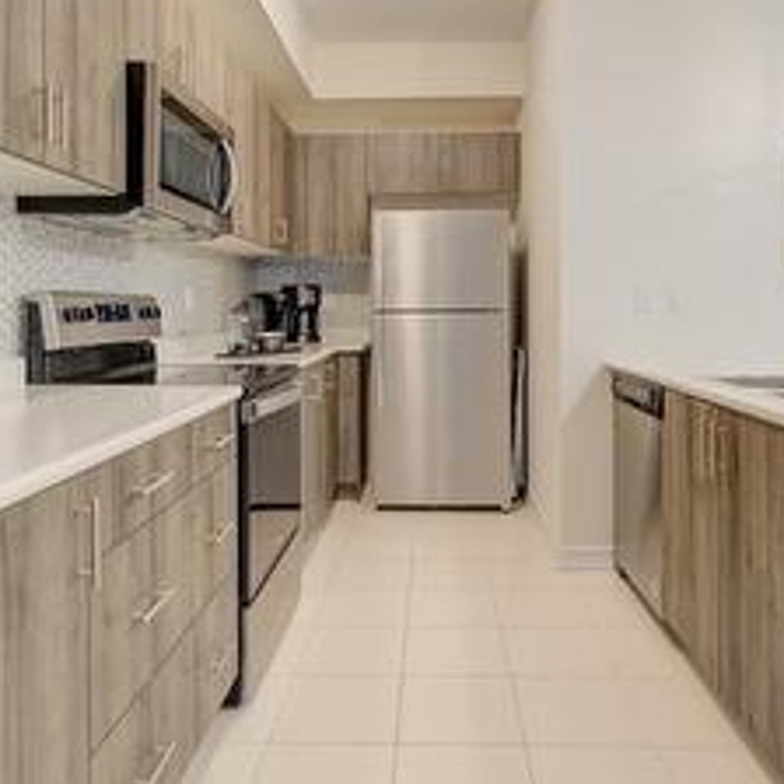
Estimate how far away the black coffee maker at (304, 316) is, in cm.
502.0
